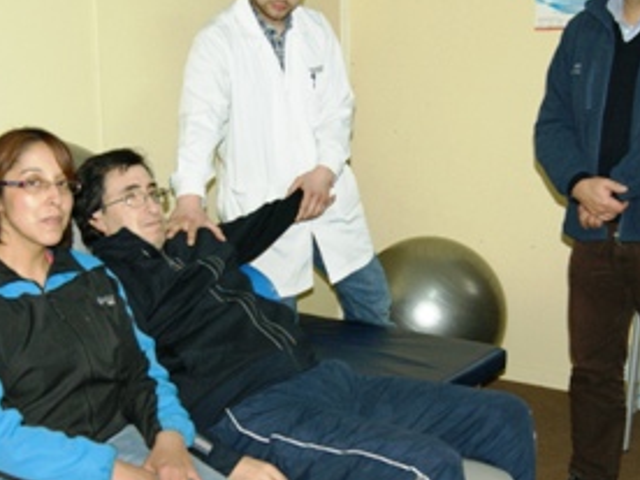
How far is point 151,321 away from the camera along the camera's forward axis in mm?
2669

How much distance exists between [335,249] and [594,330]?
0.78 m

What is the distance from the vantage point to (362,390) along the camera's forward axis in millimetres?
2814

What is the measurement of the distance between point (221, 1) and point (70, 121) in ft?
2.75

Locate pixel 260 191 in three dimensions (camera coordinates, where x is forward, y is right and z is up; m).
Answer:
(3.50, -0.17, 0.14)

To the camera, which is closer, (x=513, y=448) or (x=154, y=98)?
(x=513, y=448)

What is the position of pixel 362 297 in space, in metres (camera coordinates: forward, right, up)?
(3.71, 0.13, -0.18)

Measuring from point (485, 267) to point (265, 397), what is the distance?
5.65 feet

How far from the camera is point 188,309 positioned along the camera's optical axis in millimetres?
2709

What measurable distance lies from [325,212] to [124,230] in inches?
37.6

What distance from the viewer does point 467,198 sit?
190 inches

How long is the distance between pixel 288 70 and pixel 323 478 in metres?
1.40

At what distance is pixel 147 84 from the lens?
13.4 feet

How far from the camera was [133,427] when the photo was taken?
253 centimetres

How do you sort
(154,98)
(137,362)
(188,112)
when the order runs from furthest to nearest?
(154,98)
(188,112)
(137,362)

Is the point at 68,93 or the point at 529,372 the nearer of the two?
the point at 68,93

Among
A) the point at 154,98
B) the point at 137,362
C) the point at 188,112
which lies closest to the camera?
the point at 137,362

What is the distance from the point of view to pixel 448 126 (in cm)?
484

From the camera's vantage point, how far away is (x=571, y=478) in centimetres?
350

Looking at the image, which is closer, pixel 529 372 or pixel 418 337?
pixel 418 337

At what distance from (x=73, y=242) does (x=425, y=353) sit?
44.3 inches

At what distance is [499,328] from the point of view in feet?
13.5

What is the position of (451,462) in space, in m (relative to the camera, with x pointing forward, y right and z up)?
(2.40, 0.26, -0.45)
